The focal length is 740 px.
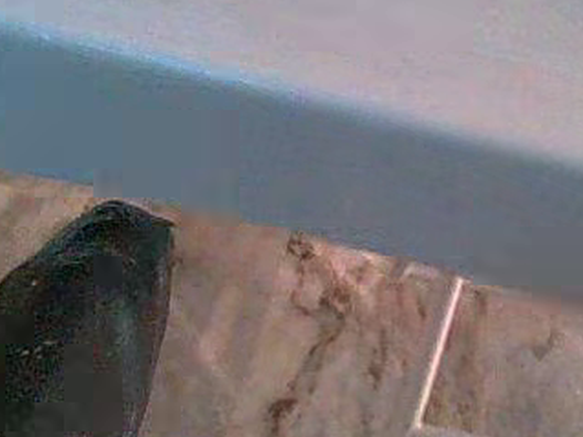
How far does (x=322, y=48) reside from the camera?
0.550ft

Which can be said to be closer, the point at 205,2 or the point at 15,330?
the point at 15,330

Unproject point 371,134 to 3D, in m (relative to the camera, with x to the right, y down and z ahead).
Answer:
(0.018, -0.018, 0.160)

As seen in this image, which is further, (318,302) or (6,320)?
(318,302)

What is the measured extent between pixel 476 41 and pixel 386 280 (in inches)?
37.39

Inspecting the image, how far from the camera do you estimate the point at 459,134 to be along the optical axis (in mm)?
156

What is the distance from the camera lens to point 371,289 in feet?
3.60

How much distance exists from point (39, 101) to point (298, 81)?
0.201 ft

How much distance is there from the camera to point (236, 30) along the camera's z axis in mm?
169

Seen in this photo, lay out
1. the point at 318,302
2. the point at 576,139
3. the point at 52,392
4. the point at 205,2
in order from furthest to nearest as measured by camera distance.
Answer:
the point at 318,302
the point at 205,2
the point at 576,139
the point at 52,392

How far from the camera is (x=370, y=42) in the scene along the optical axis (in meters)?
0.17

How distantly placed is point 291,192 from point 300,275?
931mm

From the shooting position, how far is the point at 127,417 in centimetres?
8.4

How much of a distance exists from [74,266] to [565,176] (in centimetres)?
11.3

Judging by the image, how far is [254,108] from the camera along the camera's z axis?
162 mm

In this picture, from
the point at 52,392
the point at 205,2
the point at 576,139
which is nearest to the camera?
the point at 52,392

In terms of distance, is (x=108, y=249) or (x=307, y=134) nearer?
(x=108, y=249)

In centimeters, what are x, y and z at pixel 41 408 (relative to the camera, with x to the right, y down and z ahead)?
(-2.1, 1.6, 6.5)

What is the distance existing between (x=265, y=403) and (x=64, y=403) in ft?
3.01

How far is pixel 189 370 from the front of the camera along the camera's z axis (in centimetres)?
97.9

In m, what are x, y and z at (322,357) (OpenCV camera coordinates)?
(0.044, 0.189, 1.010)

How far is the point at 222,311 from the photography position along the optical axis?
3.430 ft
